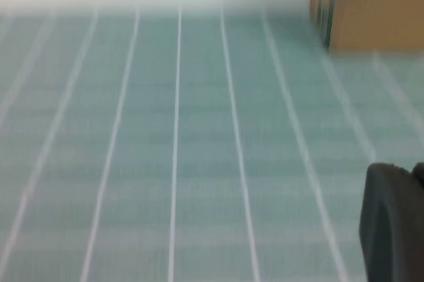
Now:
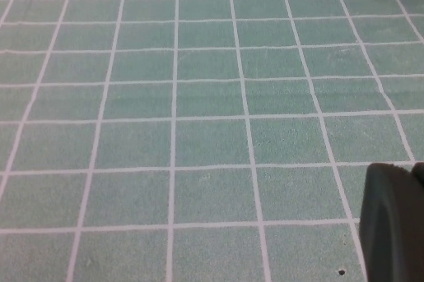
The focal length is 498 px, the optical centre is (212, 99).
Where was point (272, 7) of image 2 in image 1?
[267, 80]
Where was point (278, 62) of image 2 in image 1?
[274, 131]
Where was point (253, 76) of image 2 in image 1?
[249, 141]
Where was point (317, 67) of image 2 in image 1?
[309, 134]
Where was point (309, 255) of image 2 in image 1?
out of view
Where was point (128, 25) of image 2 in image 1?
[130, 97]
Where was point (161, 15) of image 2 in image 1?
[162, 87]
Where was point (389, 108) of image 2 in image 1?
hidden
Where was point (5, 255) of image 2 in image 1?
out of view
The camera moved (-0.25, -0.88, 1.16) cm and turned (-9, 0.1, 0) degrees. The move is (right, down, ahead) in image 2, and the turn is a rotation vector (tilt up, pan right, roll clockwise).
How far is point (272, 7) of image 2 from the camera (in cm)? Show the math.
Match in image 1: (267, 80)
Lens distortion: small
Corrected for the turn = (267, 80) rotated by (9, -0.1, 0) degrees = (267, 1)
Parallax in y = 1 - 7 = -6 px, too small to triangulate
Depth by eye: about 43.8 cm
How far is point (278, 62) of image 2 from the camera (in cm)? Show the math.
Match in image 1: (274, 131)
Lens distortion: small
Corrected for the turn = (274, 131) rotated by (9, -0.1, 0) degrees = (273, 53)
Parallax in y = 53 - 62 = -9 px, too small to triangulate
Depth by eye: about 37.7 cm
